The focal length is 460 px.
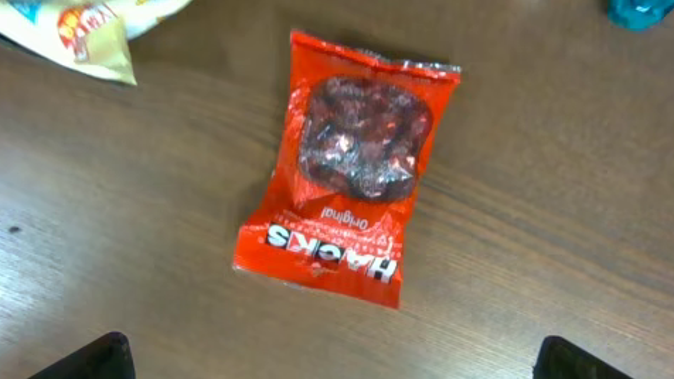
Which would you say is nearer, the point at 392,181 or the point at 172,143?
the point at 392,181

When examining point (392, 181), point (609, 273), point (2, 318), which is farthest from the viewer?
point (2, 318)

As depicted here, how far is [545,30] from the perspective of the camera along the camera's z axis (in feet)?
1.020

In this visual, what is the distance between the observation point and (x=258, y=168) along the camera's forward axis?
0.326 m

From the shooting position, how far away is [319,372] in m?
0.330

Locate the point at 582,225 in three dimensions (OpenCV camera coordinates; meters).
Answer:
(0.168, 0.025, 0.315)

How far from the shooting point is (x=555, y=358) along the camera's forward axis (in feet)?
0.286

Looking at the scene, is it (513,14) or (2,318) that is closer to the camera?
(513,14)

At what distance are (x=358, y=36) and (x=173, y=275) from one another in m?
0.216

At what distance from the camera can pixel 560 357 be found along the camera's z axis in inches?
3.40

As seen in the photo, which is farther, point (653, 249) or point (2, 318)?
point (2, 318)

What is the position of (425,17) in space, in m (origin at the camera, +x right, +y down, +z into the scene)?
(0.061, -0.118, 0.315)

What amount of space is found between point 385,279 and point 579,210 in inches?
5.58

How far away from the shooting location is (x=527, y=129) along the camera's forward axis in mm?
314

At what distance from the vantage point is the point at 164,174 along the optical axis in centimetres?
33.0

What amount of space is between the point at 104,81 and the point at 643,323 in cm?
41.6

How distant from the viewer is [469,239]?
0.320 meters

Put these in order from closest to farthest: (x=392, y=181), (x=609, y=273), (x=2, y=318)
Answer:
1. (x=392, y=181)
2. (x=609, y=273)
3. (x=2, y=318)

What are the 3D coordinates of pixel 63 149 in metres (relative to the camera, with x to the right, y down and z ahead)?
(-0.201, -0.030, 0.333)

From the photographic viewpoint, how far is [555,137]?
314 millimetres

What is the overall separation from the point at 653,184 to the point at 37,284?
44.6 cm

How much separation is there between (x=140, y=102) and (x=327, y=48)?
0.142 metres

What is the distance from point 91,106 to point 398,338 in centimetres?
27.7
